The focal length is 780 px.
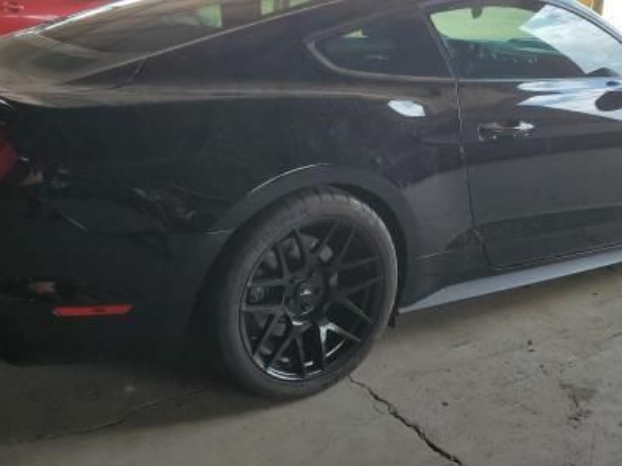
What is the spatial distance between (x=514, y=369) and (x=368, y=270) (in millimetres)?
655

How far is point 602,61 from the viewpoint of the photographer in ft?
9.74

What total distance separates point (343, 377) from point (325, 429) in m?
0.25

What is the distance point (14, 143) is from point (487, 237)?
1.56 metres

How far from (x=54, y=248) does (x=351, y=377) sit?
109cm

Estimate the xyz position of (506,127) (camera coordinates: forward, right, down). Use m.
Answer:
(2.57, 0.66, -0.35)

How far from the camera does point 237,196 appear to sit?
6.84ft

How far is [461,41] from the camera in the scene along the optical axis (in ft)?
9.10

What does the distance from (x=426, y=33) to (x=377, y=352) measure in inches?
43.6

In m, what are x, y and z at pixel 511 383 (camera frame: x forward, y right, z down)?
(2.58, 0.66, 0.49)

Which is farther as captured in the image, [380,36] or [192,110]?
[380,36]

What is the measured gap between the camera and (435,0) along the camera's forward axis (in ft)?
8.36

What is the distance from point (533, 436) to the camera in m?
2.30

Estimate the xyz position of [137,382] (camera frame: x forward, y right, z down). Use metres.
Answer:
(2.51, -0.54, 0.47)

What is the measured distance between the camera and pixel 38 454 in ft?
7.05

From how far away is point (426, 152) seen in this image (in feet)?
7.93

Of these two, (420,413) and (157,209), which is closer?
(157,209)

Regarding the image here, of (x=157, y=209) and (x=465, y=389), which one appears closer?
(x=157, y=209)

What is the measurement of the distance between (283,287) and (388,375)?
542 mm

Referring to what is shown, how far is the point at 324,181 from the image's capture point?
2.24 metres

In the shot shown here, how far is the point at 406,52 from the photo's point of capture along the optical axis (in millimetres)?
2468
